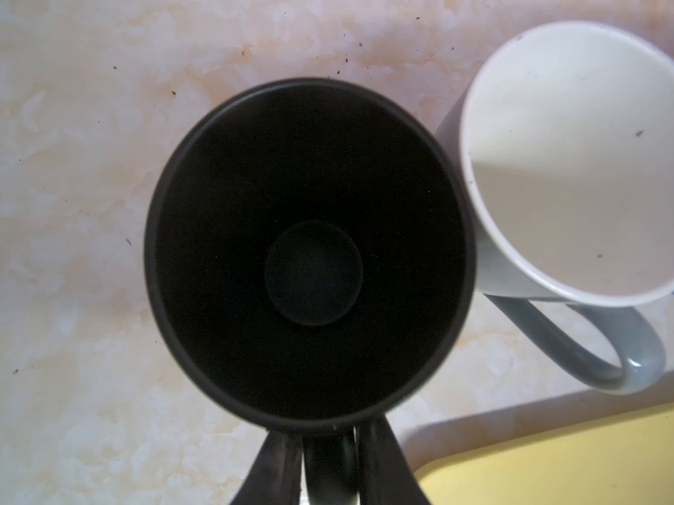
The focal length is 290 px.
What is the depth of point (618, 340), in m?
0.096
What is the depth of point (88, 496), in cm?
15.6
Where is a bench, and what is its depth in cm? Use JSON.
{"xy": [17, 222], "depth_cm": 17.0}
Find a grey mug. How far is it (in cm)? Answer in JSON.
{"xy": [591, 162], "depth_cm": 11.4}
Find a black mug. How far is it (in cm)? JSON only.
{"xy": [312, 250], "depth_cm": 16.0}
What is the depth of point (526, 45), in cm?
8.9
